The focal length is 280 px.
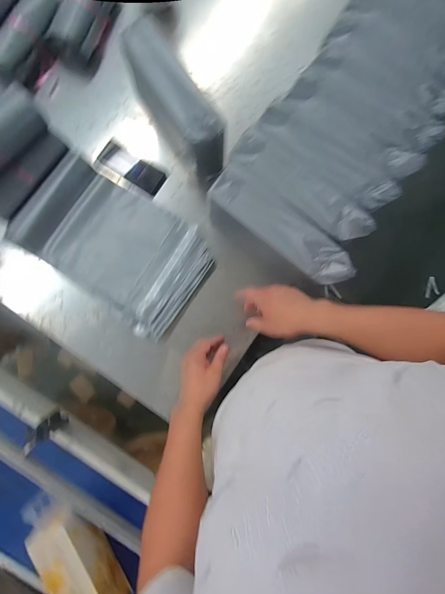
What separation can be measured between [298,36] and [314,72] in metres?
0.30

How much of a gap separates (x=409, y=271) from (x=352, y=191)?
4.215 ft

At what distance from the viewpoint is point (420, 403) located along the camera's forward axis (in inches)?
8.61

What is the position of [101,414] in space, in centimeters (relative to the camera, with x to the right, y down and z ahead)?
(-51.3, 49.6, 119.6)

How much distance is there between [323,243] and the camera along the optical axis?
0.56m

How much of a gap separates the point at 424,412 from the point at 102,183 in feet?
2.34

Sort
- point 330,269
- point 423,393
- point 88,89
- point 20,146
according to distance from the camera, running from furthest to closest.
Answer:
point 88,89
point 20,146
point 330,269
point 423,393

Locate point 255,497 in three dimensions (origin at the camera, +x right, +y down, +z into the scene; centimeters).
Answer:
(2.9, 17.8, 25.1)

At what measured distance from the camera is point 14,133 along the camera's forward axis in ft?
1.93

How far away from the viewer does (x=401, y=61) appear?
620 mm

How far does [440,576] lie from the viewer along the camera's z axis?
142 millimetres

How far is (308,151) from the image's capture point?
59.3 centimetres

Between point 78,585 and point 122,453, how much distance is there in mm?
273

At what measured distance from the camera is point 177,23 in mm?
806

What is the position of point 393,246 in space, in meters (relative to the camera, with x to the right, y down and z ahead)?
(0.978, -0.289, 1.615)

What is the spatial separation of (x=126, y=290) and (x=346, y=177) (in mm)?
525

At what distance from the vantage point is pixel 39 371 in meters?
1.39

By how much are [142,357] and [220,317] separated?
0.652 feet

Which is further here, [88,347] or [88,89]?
[88,89]

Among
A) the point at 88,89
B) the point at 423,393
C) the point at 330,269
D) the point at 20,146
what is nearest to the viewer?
the point at 423,393

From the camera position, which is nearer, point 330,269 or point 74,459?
point 330,269

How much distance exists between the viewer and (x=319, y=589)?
16.7 centimetres
